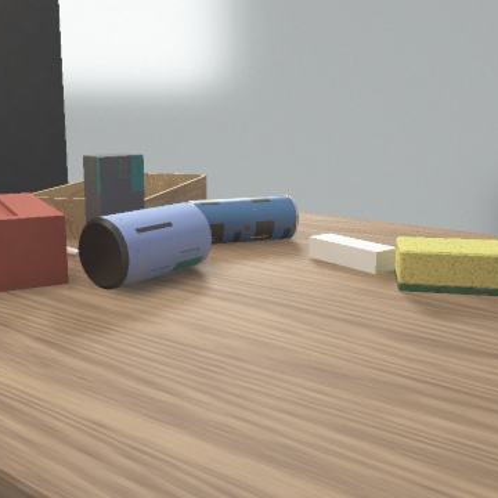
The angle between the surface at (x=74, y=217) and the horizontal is 90°.
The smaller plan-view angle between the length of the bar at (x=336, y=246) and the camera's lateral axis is 51°.
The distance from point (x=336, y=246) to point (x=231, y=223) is 5.4 inches.
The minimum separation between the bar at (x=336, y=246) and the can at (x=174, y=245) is 4.7 inches.
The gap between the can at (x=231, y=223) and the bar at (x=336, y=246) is 2.6 inches.
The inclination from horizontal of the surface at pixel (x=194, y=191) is 90°.
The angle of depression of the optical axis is 12°.
